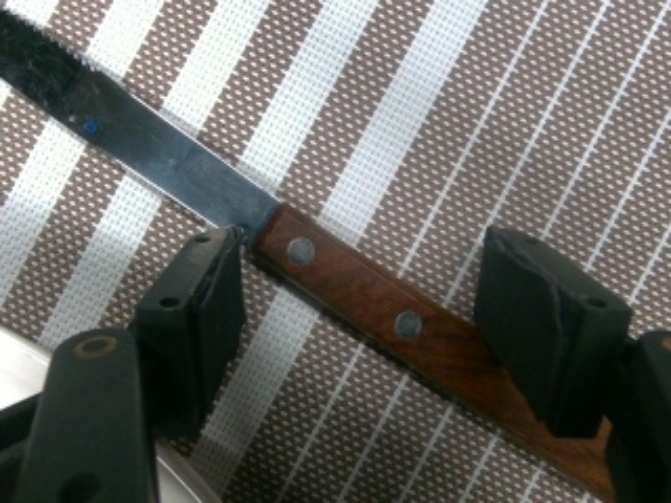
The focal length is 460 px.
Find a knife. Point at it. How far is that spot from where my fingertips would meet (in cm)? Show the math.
Where the fingertips would meet: pixel (360, 277), depth ≈ 11.2 cm
Knife: pixel (424, 336), depth ≈ 10.1 cm
Forward = object depth − fingertip depth = 10.1 − 11.2 = -1.1 cm
Right of the fingertips ≈ 1.3 cm
Down from the fingertips ≈ 1.2 cm
Distance = √(forward² + right² + down²) = √((-1.1)² + 1.3² + 1.2²) = 2.1 cm
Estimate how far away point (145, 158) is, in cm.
10.7
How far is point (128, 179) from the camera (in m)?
0.108
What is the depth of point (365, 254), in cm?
10.7
